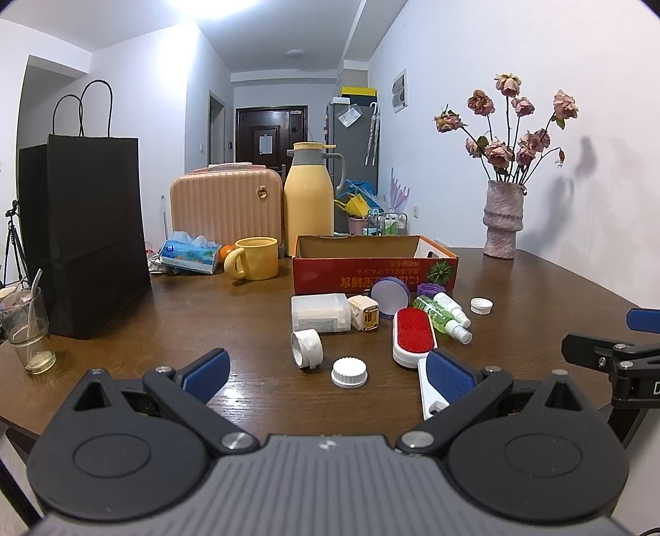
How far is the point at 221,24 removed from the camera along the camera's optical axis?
235.9 centimetres

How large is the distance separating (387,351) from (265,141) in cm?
492.3

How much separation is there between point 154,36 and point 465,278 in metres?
3.604

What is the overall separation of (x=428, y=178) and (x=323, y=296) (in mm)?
1757

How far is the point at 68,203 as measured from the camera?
1.101 feet

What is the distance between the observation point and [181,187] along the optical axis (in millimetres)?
720

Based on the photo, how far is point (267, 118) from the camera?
450.7cm

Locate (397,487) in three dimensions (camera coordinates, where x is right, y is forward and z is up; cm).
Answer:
(1.2, 4.5, -3.8)

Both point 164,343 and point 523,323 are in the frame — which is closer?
point 164,343

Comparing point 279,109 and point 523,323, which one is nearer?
point 523,323

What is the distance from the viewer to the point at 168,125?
2.459 metres

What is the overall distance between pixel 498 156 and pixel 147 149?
9.984 feet

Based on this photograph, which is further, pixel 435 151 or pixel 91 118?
pixel 91 118

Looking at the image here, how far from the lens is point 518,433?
0.054 meters

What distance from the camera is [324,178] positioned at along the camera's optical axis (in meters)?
0.798

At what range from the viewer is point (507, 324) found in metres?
0.454

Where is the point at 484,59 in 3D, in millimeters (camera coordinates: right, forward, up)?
(733, 1055, 1019)
